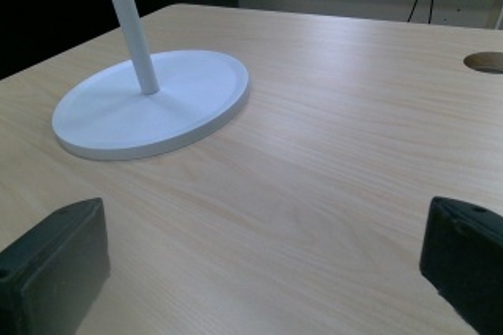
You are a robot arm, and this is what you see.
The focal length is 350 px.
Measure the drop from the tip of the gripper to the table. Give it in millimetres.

84 mm

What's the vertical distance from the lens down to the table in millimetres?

165 mm

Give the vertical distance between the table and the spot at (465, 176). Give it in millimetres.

0 mm

